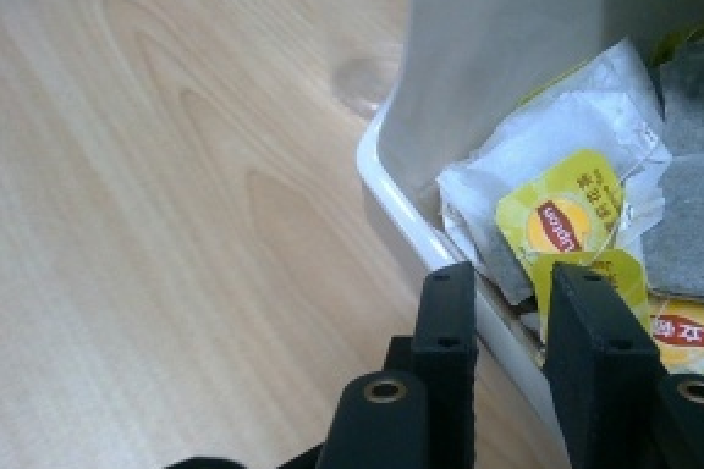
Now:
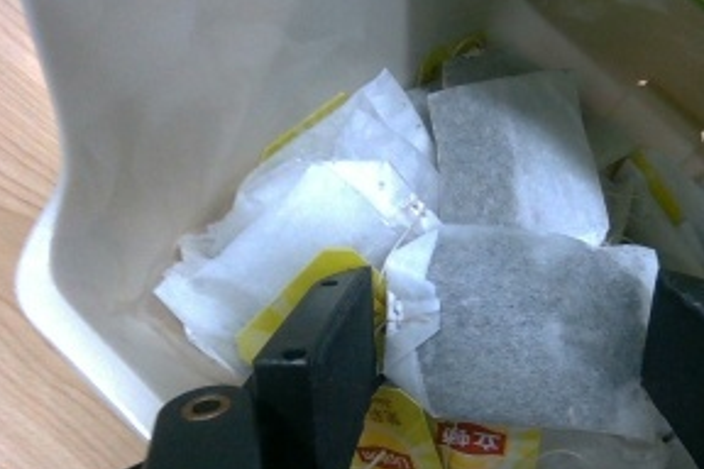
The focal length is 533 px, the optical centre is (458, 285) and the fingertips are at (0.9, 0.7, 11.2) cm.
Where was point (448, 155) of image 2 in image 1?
[675, 105]
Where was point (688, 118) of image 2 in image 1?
out of view
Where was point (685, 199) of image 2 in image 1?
out of view
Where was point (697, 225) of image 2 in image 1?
out of view
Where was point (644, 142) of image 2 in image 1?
out of view
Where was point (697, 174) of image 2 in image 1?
out of view
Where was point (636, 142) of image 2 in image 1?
out of view
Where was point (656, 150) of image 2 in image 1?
out of view
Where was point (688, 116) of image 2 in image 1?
out of view
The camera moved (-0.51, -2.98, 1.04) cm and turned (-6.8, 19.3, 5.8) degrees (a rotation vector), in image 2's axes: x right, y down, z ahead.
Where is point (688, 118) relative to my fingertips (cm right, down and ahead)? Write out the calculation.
Match in image 1: out of view, so can't triangulate
Depth ~ 15.1 cm
Right of the camera = (x - centre x) * depth / focal length = (688 - 458) * 15.1 / 533 = 6.5 cm
Down from the camera = (y - centre y) * depth / focal length = (118 - 285) * 15.1 / 533 = -4.7 cm
From the fingertips = (right, down, depth) - fingertips = (6.5, -4.7, 15.1) - (0.9, 0.7, 11.2) = (5.6, -5.4, 3.9) cm
Would closing now pinch that exact spot? no
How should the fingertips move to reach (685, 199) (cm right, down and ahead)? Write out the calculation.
Match in image 1: out of view, so can't triangulate
Depth ~ 15.2 cm
Right of the camera = (x - centre x) * depth / focal length = (685 - 458) * 15.2 / 533 = 6.5 cm
Down from the camera = (y - centre y) * depth / focal length = (199 - 285) * 15.2 / 533 = -2.5 cm
From the fingertips = (right, down, depth) - fingertips = (6.5, -2.5, 15.2) - (0.9, 0.7, 11.2) = (5.6, -3.2, 4.0) cm
Would closing now pinch that exact spot? no
